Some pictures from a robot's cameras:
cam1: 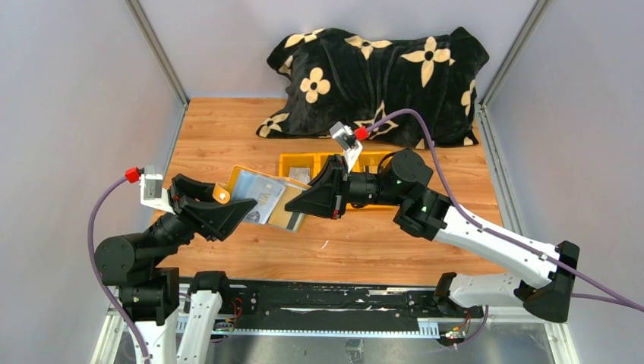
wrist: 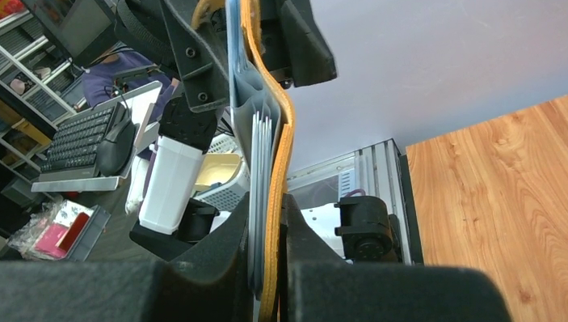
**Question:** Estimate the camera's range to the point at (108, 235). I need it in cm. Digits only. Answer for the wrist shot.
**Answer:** 319.0

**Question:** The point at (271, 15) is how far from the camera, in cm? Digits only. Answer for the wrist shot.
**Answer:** 22.9

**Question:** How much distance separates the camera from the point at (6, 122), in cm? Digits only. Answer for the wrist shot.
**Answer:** 383.8

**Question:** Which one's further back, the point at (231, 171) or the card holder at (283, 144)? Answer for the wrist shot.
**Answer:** point at (231, 171)

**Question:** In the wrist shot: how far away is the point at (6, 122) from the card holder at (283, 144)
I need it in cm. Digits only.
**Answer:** 486.3

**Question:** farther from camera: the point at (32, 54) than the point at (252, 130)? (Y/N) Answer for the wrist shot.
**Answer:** Y

